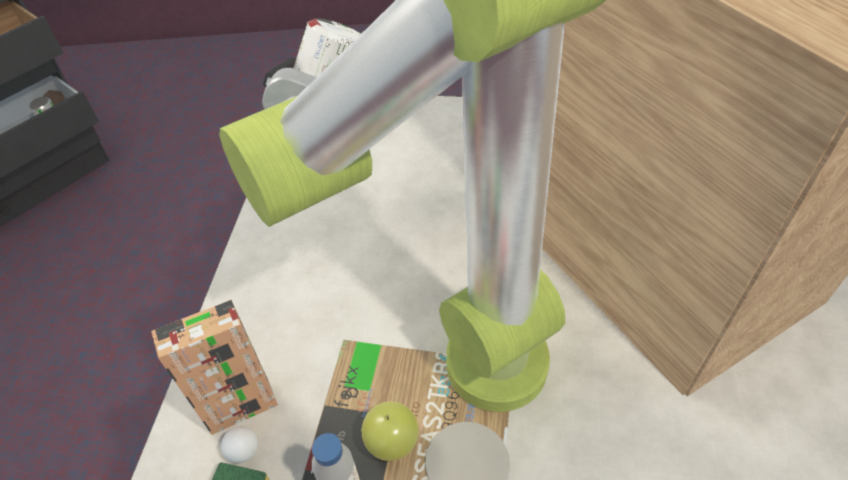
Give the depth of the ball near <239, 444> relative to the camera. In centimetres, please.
76.3 cm
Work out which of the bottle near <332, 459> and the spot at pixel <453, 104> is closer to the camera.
The bottle near <332, 459>
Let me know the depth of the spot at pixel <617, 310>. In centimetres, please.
87.6 cm
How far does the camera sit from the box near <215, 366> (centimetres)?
72.1 cm
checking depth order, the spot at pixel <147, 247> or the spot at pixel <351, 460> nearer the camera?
The spot at pixel <351, 460>
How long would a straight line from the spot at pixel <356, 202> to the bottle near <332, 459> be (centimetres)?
50.0 cm
